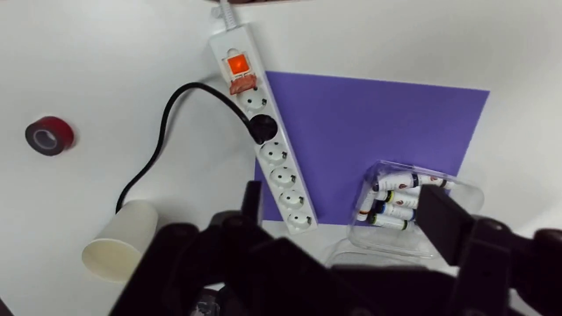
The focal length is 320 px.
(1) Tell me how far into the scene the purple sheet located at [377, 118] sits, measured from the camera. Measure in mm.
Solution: Along the camera's viewing axis, the purple sheet located at [377, 118] is 474 millimeters out.
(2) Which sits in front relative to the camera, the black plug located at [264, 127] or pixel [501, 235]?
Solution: Between the black plug located at [264, 127] and pixel [501, 235], the lens is nearest to pixel [501, 235].
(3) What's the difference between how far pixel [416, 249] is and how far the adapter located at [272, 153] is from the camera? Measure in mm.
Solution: With the adapter located at [272, 153] set to zero depth, pixel [416, 249] sits at 115 millimeters.
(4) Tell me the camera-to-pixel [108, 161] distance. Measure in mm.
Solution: The estimated depth of pixel [108, 161] from the camera is 495 millimeters.
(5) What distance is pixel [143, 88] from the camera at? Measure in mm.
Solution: The distance from the camera to pixel [143, 88] is 442 millimeters.
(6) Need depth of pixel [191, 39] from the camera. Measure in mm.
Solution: The distance between the lens and pixel [191, 39] is 413 millimeters.
